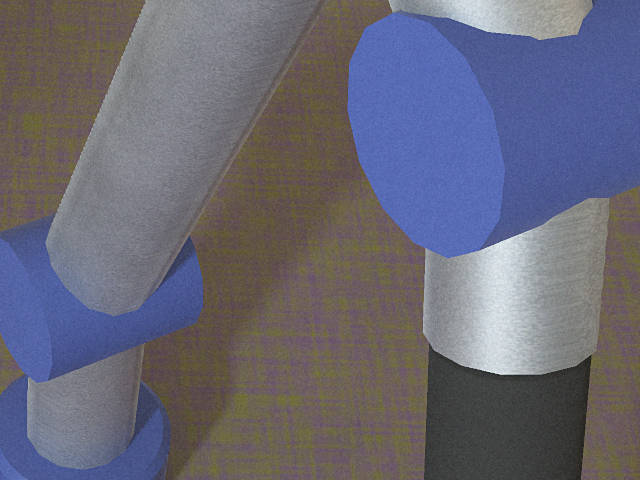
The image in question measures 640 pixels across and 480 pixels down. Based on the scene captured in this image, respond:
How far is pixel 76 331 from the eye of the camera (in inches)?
24.53

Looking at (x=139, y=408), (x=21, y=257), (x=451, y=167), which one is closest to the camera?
(x=451, y=167)

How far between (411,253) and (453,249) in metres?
0.49

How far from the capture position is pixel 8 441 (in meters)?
0.72

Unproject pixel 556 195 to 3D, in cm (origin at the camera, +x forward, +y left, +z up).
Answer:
(39.2, -6.0, 1.1)

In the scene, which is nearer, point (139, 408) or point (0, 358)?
point (139, 408)

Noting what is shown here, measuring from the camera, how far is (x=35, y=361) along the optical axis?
0.64 m

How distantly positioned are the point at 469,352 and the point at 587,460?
15.91 inches

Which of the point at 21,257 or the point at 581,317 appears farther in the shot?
the point at 21,257

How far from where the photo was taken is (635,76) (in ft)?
1.30

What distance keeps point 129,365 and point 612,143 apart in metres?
0.33

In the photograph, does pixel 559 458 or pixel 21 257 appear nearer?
pixel 559 458

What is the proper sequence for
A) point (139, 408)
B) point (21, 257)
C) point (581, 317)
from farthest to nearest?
point (139, 408) → point (21, 257) → point (581, 317)

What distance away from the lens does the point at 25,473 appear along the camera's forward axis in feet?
2.32

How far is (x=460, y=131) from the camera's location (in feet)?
1.26

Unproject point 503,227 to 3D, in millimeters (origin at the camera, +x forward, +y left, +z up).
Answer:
(390, -46, 3)

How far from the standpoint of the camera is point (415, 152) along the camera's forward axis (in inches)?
15.93

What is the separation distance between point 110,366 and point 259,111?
0.635 ft

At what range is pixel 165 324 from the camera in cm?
65.3

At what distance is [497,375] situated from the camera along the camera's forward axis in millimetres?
427

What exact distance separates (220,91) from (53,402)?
0.812 ft

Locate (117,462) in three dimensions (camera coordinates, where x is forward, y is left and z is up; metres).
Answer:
(0.718, 0.094, -0.103)

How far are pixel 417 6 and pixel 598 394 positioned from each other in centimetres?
49.1
